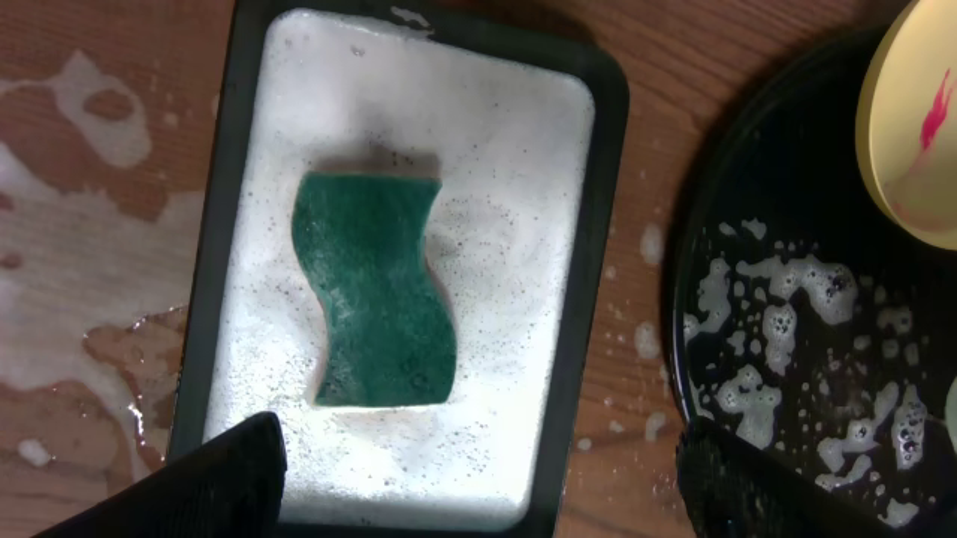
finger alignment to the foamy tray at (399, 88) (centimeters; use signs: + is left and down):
4.2, -4.6
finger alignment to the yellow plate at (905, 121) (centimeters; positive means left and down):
-26.3, -2.3
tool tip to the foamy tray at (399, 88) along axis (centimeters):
19.2
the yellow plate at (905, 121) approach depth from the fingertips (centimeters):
23.9
